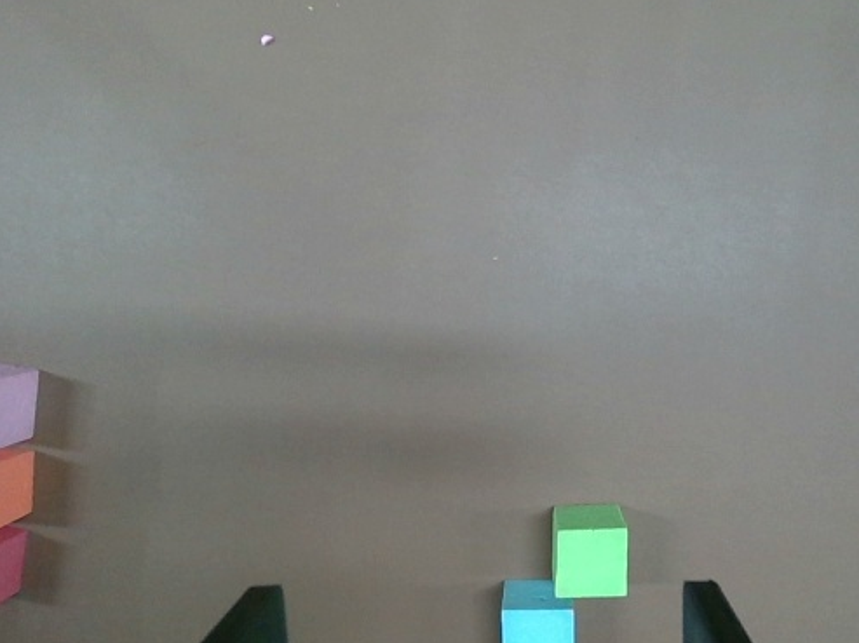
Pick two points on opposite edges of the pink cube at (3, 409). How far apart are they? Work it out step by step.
Physical size ≈ 7.0 cm
Edge pixels: (3, 365), (3, 446)
Size in the image = 446 − 365 = 81 px
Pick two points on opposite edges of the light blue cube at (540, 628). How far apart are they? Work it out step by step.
Physical size ≈ 6.0 cm
Edge pixels: (502, 628), (574, 628)
Size in the image = 574 − 502 = 72 px
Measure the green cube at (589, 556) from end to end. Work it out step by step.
Physical size ≈ 7.6 cm
Edge pixels: (589, 506), (589, 596)
Size in the image = 596 − 506 = 90 px
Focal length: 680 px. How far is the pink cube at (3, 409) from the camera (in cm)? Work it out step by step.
Distance = focal length × physical size ÷ size in the image = 680 × 7.0 ÷ 81 = 58.8 cm
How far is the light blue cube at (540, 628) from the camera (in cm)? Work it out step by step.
Distance = focal length × physical size ÷ size in the image = 680 × 6.0 ÷ 72 = 56.7 cm
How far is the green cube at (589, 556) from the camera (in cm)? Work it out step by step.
Distance = focal length × physical size ÷ size in the image = 680 × 7.6 ÷ 90 = 57.4 cm
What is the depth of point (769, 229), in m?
0.587
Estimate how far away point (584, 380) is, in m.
0.600
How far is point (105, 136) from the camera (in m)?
0.577
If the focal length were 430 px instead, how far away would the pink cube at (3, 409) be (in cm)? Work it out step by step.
Distance = focal length × physical size ÷ size in the image = 430 × 7.0 ÷ 81 = 37.2 cm
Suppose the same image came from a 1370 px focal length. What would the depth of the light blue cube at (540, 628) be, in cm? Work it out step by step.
Distance = focal length × physical size ÷ size in the image = 1370 × 6.0 ÷ 72 = 114.2 cm
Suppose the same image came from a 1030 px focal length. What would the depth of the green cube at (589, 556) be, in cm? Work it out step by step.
Distance = focal length × physical size ÷ size in the image = 1030 × 7.6 ÷ 90 = 87.0 cm
